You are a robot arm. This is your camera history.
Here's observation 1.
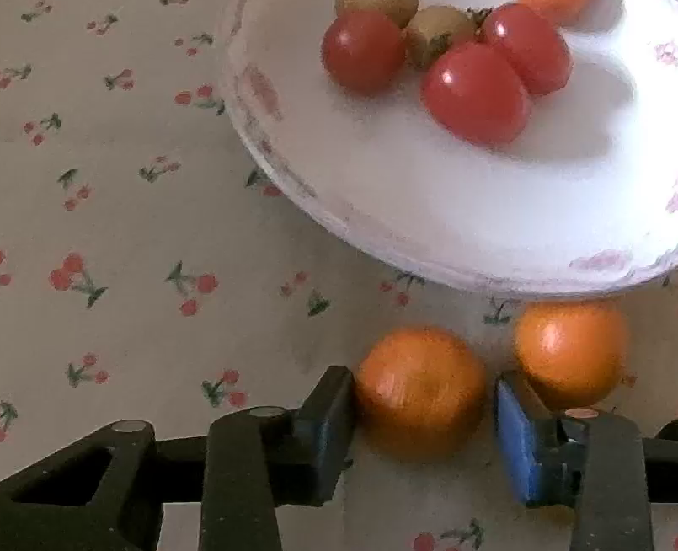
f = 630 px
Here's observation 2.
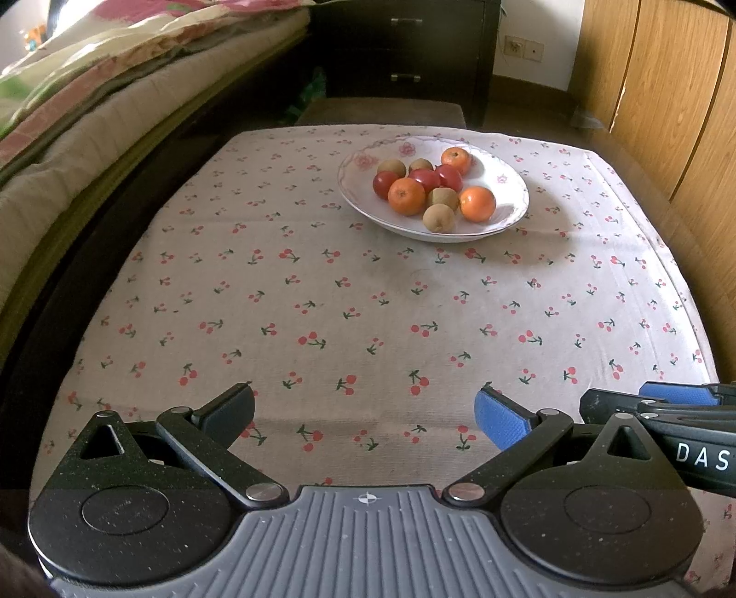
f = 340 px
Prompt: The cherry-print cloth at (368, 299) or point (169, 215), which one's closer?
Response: The cherry-print cloth at (368, 299).

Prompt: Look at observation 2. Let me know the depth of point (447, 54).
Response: Around 83.0 centimetres.

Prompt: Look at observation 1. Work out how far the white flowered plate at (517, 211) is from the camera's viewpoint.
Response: Around 19.8 centimetres.

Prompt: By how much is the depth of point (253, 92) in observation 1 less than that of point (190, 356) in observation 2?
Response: 4.5 centimetres.

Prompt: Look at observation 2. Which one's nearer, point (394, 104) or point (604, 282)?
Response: Point (604, 282).

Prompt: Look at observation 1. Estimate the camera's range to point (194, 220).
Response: Around 19.5 centimetres.

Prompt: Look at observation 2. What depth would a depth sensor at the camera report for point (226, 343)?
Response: Around 23.7 centimetres.

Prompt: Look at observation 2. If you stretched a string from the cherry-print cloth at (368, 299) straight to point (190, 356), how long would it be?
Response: Around 14.2 centimetres.

